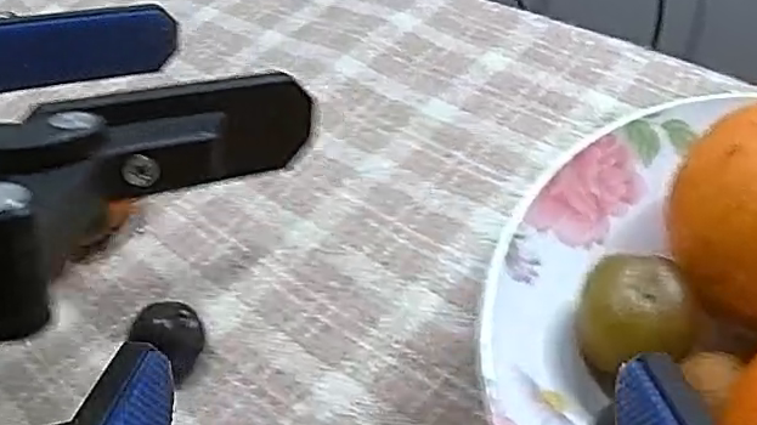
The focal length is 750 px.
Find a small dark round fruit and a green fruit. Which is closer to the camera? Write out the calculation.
Small dark round fruit: at (169, 328), depth ≈ 21.3 cm
Green fruit: at (634, 306), depth ≈ 17.5 cm
Depths: 17.5 < 21.3
Closer to the camera: green fruit
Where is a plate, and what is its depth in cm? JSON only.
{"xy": [600, 202], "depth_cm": 21.7}
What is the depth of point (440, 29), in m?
0.332
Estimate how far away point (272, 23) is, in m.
0.353
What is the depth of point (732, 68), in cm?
48.4
